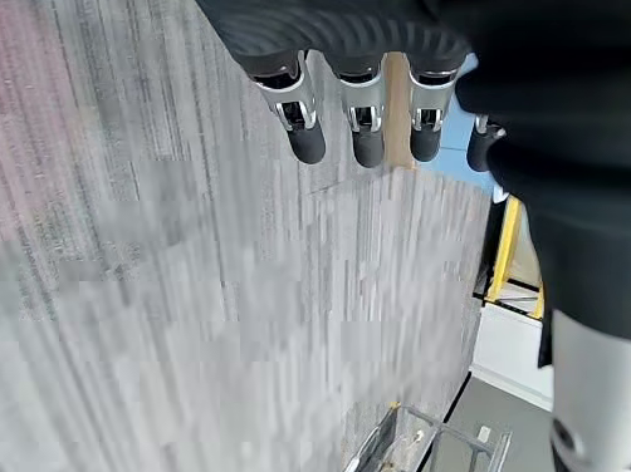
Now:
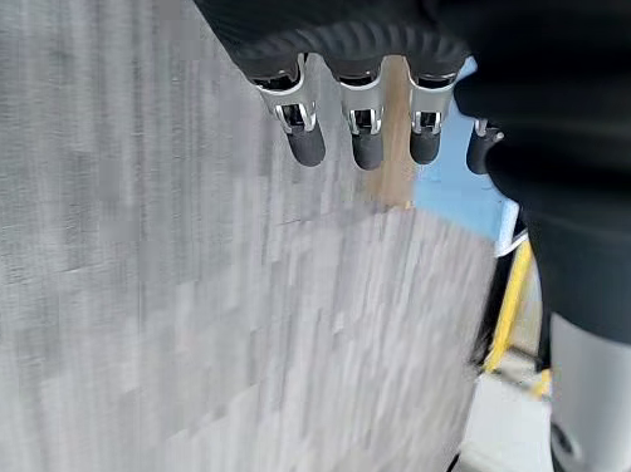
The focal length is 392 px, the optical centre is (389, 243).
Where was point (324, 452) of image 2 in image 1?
[361, 375]
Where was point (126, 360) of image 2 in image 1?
[214, 311]
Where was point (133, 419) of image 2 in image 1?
[224, 355]
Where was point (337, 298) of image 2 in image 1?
[359, 247]
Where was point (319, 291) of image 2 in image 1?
[345, 244]
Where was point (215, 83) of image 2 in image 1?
[251, 84]
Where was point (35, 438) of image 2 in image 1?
[162, 372]
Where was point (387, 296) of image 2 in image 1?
[399, 242]
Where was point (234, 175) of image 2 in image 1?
[272, 157]
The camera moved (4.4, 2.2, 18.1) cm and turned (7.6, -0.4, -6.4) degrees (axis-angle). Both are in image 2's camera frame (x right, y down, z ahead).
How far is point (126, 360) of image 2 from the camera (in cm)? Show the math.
Match in image 1: (214, 311)
Lens distortion: small
Without the rotation = (214, 311) rotated by (-7.6, 0.4, 6.4) degrees = (203, 345)
Parallax in x = 203 - 126 = 77 px
Pixels from centre = 203 - 389 = -186 px
Depth = (focal length · move right - pixels from centre · move ahead) / parallax = (392 · 4.4 - (-186) · 18.1) / 77 = (1724.8 - (-3366.6)) / 77 = 5091.4 / 77 = 66.1 cm
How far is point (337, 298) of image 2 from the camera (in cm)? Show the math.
Match in image 1: (359, 247)
Lens distortion: small
Without the rotation = (359, 247) rotated by (-7.6, 0.4, 6.4) degrees = (358, 296)
Parallax in x = 358 - 337 = 21 px
Pixels from centre = 358 - 389 = -31 px
Depth = (focal length · move right - pixels from centre · move ahead) / parallax = (392 · 4.4 - (-31) · 18.1) / 21 = (1724.8 - (-561.1)) / 21 = 2285.9 / 21 = 108.9 cm
